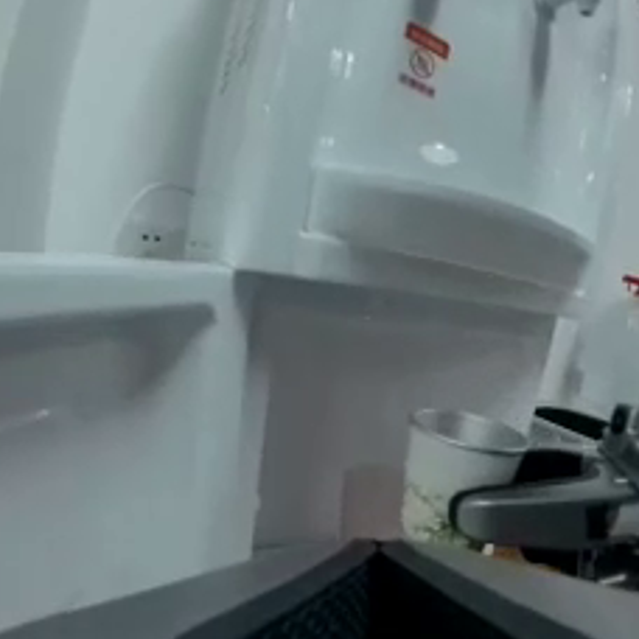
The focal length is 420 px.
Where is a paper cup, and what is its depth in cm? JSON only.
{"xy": [455, 449], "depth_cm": 22.5}
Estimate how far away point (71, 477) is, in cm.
16.3
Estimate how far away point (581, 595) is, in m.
0.07
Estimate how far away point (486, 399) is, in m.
0.39
